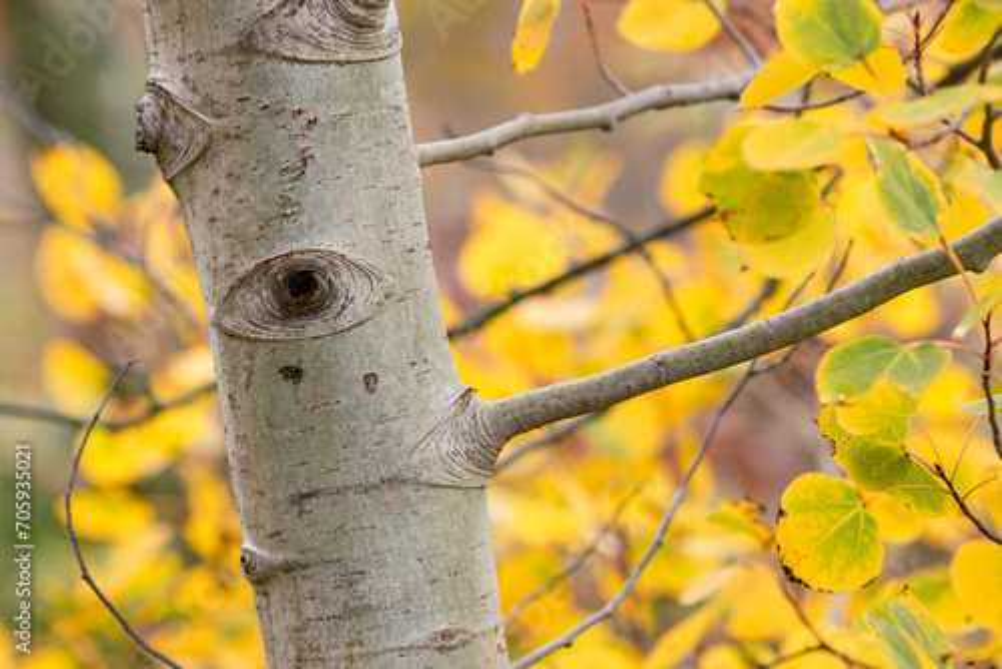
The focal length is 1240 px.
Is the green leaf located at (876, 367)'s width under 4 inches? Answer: yes
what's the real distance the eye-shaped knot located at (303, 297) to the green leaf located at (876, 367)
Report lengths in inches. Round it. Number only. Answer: 8
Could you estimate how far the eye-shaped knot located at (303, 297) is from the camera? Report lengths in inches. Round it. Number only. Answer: 17
